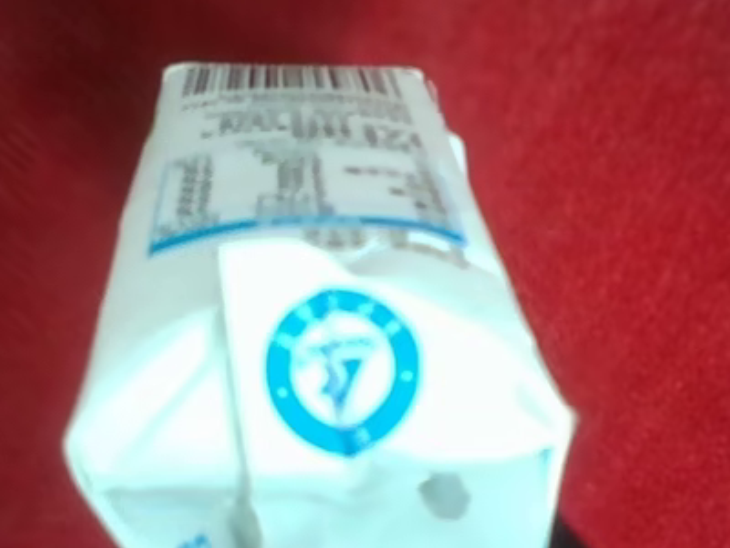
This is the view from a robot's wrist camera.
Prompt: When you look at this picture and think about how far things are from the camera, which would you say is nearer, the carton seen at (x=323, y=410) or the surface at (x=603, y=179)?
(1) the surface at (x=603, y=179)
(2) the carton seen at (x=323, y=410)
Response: (2) the carton seen at (x=323, y=410)

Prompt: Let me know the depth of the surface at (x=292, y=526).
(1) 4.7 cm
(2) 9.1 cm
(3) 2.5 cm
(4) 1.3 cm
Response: (2) 9.1 cm

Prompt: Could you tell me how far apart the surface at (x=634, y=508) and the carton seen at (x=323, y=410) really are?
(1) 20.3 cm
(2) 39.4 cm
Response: (1) 20.3 cm

